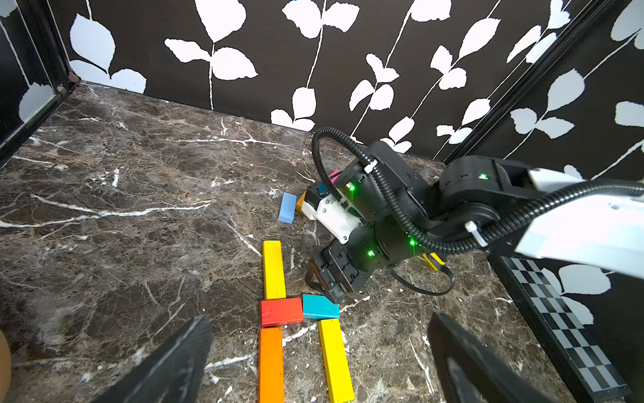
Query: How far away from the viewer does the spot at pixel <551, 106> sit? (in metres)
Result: It's roughly 0.668 m from the lens.
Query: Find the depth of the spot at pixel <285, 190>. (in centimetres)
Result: The spot at pixel <285, 190> sits about 49.3 cm away.
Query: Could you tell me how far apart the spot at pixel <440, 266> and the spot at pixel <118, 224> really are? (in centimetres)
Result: Straight line: 60.7 cm.
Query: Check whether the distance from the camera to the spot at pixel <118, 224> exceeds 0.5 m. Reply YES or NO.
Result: NO.
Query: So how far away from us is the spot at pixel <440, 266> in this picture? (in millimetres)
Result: Depth: 508 mm.
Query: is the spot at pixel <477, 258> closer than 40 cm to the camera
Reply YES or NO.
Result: NO.
